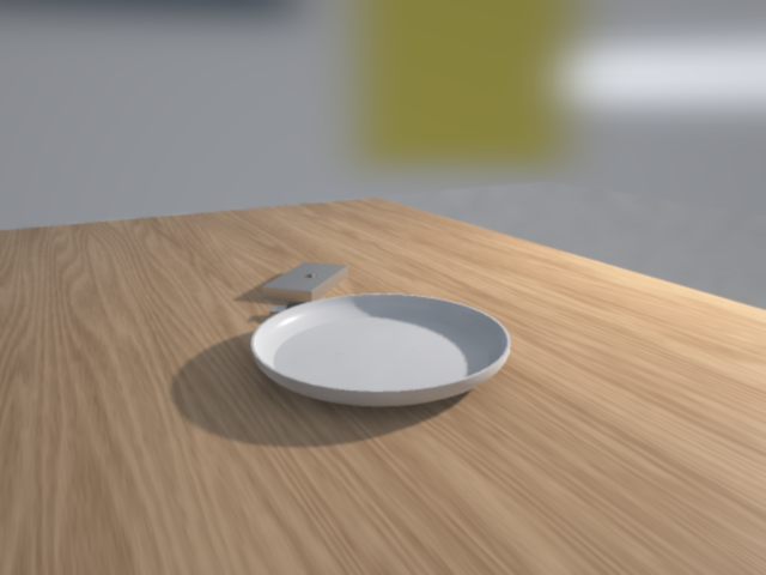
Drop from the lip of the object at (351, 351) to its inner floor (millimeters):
13 mm
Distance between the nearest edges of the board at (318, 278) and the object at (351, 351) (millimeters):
43 mm
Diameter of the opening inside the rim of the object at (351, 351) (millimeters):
148 mm
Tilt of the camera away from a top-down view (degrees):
73 degrees
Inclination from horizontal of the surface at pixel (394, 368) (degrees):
0 degrees
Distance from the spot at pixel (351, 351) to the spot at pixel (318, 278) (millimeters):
141 mm
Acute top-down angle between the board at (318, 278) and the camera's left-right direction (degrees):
72 degrees
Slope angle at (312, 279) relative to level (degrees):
2 degrees
